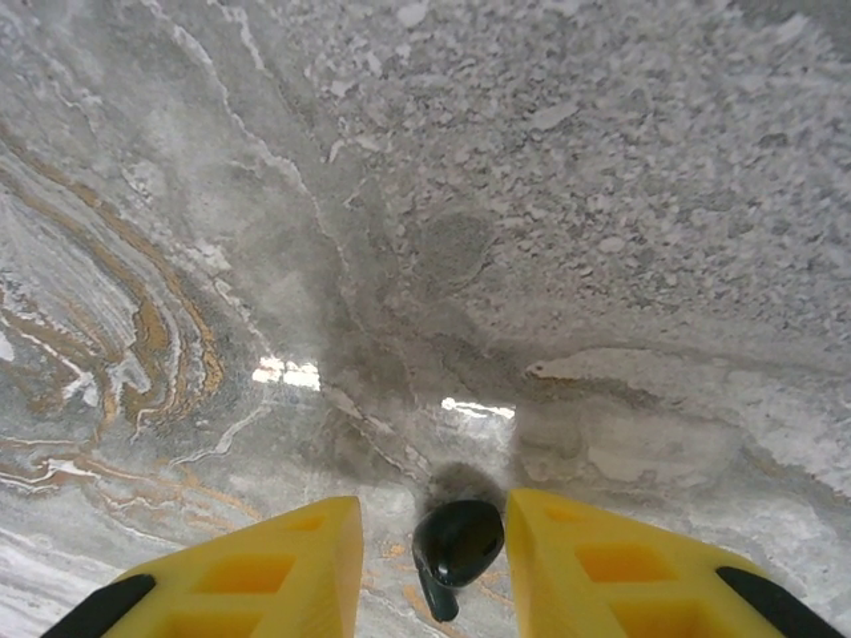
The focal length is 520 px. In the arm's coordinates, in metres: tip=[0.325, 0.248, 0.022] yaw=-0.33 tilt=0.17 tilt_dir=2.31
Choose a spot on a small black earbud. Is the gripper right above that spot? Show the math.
Small black earbud: pixel (459, 538)
Where the gripper would land: (436, 501)
Gap right in the picture: about 0.005 m
Gap up in the picture: about -0.005 m
Picture right, in the arm's axes = (cos(yaw), sin(yaw)) = (cos(-0.33), sin(-0.33)) = (0.946, -0.324)
Picture up, in the arm's axes = (-sin(yaw), cos(yaw)) = (0.324, 0.946)
Move = gap right * picture right + gap up * picture up = 0.005 * (0.946, -0.324) + (-0.005) * (0.324, 0.946) = (0.003, -0.006) m
Goal = tip + move = (0.325, 0.248) + (0.003, -0.006) = (0.328, 0.242) m
Length of the move = sqrt(0.003^2 + (-0.006)^2) = 0.007 m
Lined up (within 0.02 m)? 0.007 < 0.02, so yes
